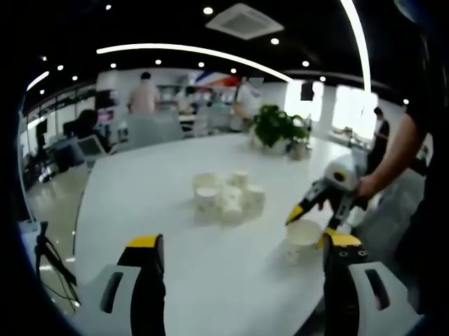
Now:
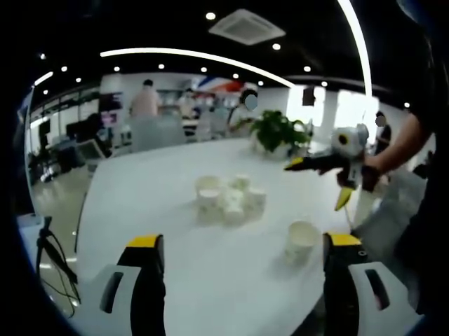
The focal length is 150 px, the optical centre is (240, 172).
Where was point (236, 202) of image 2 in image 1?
[234, 200]
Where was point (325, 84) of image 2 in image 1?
[324, 79]
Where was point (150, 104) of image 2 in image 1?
[147, 100]
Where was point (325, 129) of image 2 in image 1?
[323, 123]
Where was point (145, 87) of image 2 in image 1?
[143, 81]
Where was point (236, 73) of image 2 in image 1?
[234, 67]
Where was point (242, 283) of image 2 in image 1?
[241, 283]
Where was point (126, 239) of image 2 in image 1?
[125, 238]
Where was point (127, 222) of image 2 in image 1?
[124, 222]
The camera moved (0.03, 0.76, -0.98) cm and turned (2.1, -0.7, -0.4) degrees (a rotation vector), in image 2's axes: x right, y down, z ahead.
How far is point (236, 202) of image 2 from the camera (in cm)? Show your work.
Match in image 1: (234, 200)
Lens distortion: small
Corrected for the turn = (234, 200) rotated by (-2.1, 0.7, 0.4) degrees = (236, 206)
Disparity in y = 206 - 202 = 4 px, too small to triangulate
Depth: about 38.5 cm
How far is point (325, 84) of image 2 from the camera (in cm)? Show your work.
Match in image 1: (324, 79)
Lens distortion: too large to triangulate
Depth: about 396.2 cm
